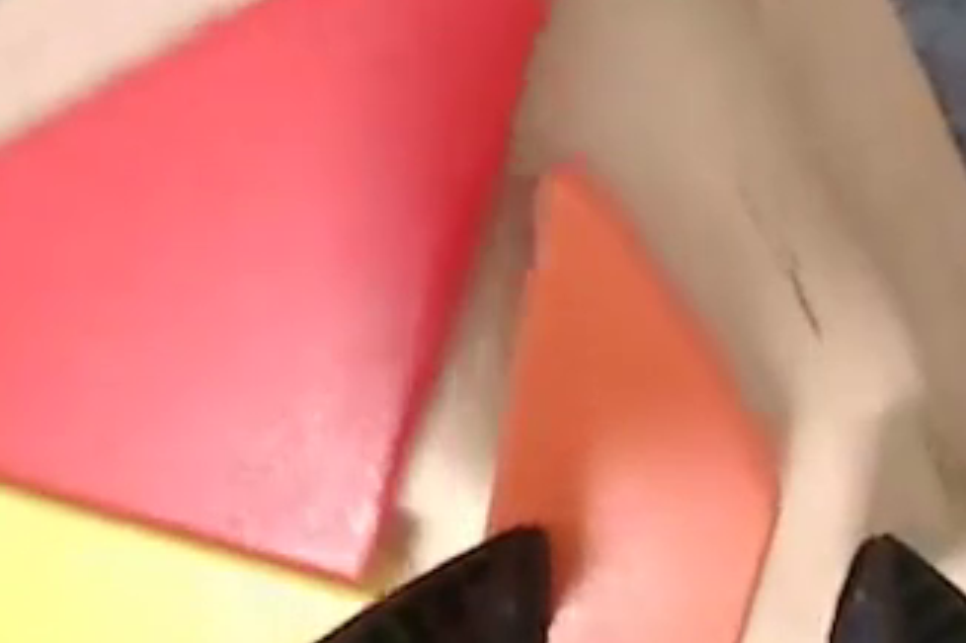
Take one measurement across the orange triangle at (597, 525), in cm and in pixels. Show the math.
Physical size ≈ 2.7 cm
Endpoints: (494, 508), (766, 553)
Apparent size = √((766 - 494)² + (553 - 508)²) = 276 px
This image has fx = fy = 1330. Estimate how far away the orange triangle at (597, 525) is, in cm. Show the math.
Distance = focal length · physical size / apparent size = 1330 · 2.7 / 276 = 13.0 cm
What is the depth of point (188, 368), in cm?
12.4
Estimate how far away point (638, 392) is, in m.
0.123
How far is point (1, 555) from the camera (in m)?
0.134
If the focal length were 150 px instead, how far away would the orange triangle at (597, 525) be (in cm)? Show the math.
Distance = focal length · physical size / apparent size = 150 · 2.7 / 276 = 1.5 cm
